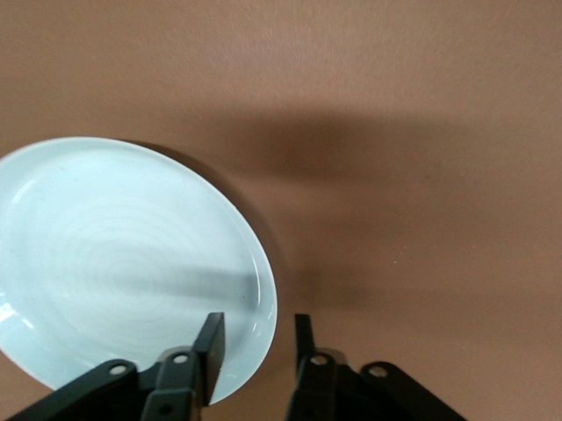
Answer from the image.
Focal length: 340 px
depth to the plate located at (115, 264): 205 mm.
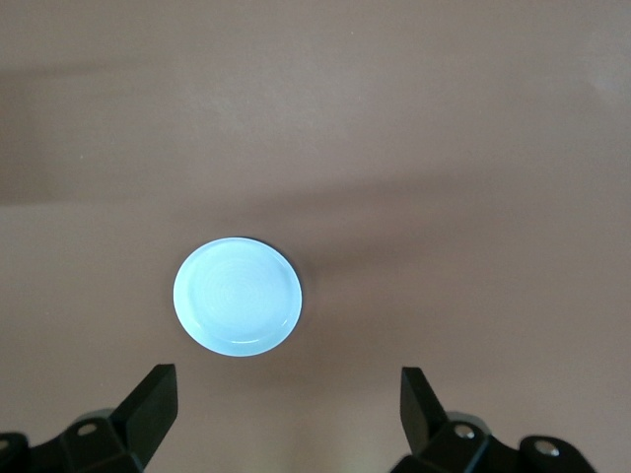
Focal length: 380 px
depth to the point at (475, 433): 103 mm.
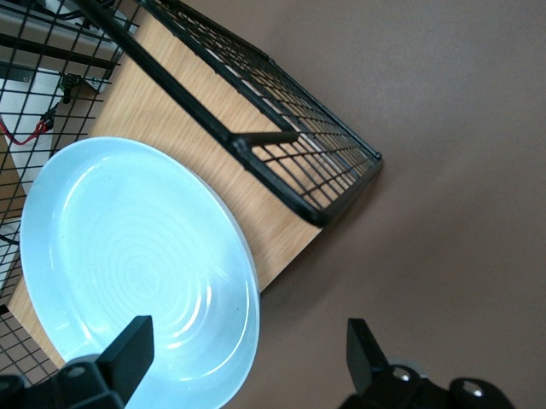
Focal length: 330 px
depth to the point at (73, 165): 208 mm.
